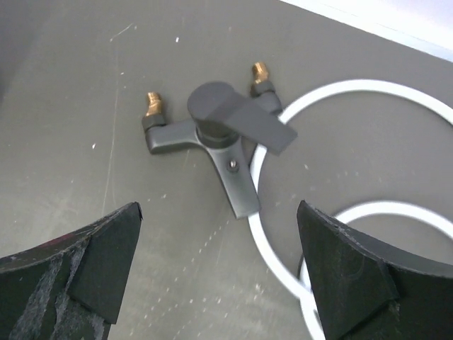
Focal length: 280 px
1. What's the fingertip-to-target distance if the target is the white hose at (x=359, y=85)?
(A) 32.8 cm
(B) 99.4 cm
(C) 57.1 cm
A
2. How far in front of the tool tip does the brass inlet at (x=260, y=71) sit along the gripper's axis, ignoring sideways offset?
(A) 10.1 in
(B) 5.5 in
A
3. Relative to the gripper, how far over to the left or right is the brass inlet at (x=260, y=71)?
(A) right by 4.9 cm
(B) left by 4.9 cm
A
